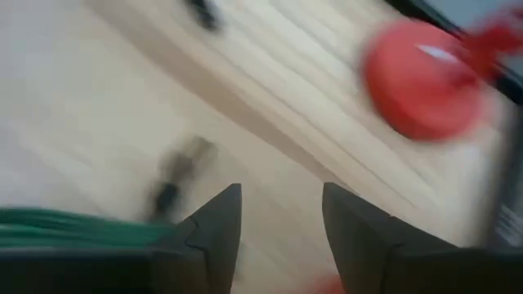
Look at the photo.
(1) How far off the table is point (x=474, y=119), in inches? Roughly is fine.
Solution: 1 inch
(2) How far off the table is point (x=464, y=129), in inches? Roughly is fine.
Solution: 1 inch
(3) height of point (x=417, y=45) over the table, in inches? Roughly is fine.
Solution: 1 inch
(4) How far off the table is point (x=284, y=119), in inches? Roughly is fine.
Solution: 0 inches
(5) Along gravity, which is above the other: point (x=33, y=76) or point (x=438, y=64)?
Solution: point (x=438, y=64)
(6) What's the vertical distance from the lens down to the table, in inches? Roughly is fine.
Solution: 8 inches
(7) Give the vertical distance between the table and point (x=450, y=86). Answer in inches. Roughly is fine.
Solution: 1 inch
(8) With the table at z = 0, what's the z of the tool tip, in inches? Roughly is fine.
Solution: 4 inches
